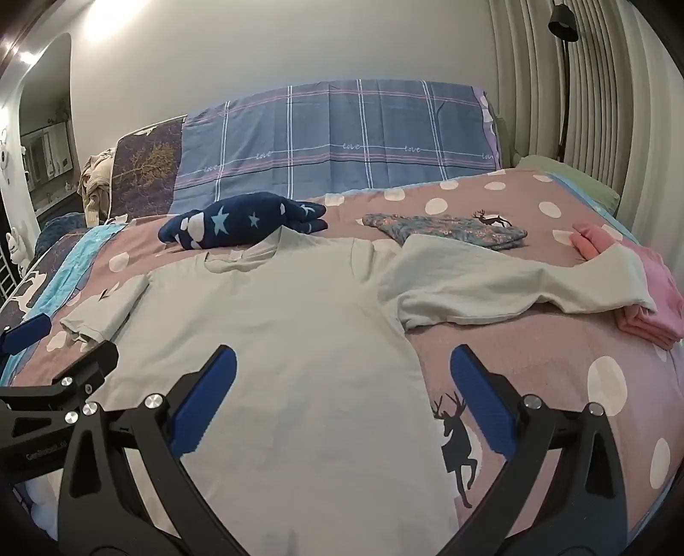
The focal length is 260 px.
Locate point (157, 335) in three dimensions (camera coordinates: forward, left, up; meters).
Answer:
(0.284, 0.250, -0.085)

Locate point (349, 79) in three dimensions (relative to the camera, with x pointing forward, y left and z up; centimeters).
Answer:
(100.4, -3.1, 90.8)

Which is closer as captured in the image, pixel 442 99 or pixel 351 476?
pixel 351 476

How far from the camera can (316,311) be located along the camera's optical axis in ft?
1.00

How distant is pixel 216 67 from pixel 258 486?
4.947 ft

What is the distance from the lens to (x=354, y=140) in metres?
0.96

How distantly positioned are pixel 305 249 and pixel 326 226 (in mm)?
172

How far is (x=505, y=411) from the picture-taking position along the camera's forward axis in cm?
6.4

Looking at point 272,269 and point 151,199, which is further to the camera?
point 151,199

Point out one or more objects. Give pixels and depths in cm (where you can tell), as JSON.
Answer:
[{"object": "folded pink garment", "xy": [654, 308]}, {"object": "folded floral garment", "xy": [449, 229], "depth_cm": 40.1}, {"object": "pale grey T-shirt", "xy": [278, 342], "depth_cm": 27.0}]

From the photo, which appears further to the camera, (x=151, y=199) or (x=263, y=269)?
(x=151, y=199)

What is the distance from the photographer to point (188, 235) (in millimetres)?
512

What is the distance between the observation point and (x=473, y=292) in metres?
0.30

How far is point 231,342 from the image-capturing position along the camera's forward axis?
272 millimetres

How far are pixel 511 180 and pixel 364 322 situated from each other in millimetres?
713

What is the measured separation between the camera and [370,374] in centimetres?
22.6

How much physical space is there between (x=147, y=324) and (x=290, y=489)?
0.31 meters

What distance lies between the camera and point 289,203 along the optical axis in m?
0.46
